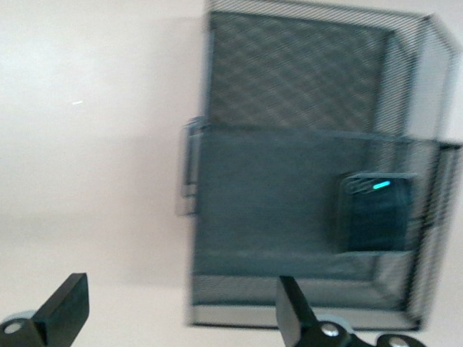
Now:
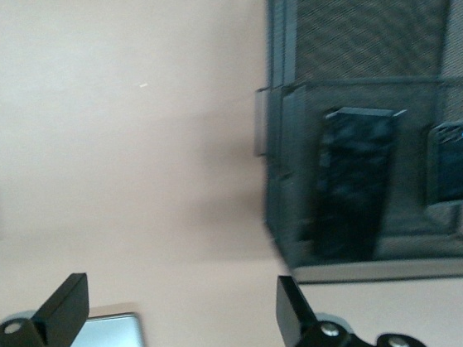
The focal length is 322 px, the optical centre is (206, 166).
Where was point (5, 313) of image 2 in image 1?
out of view
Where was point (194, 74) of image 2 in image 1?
[129, 96]
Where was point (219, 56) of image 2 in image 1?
[156, 81]
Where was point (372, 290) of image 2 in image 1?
hidden
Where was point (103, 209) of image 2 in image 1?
[26, 225]
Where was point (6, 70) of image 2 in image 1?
out of view
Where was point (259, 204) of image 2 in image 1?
[188, 232]
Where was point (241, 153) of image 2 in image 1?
[172, 179]
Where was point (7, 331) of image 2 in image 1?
on the gripper
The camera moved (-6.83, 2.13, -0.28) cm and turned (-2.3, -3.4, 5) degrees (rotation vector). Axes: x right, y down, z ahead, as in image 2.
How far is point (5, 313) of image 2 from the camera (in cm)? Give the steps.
In image 1: out of view, so can't triangulate
Depth ≈ 48.8 cm
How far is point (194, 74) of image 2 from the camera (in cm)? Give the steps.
In image 1: (129, 96)
Lens distortion: small
Corrected for the turn = (129, 96) rotated by (2.3, 3.4, -5) degrees = (142, 90)
Disparity in x = 142 − 194 = -52 px
Pixels from centre = 142 − 206 = -64 px
Depth = (focal length × move right − pixels from centre × move ahead) ÷ disparity = (322 × (-6.83) − (-64) × (-0.28)) ÷ (-52) = (-2199.26 − 17.92) ÷ (-52) = -2217.18 ÷ (-52) = 42.6 cm
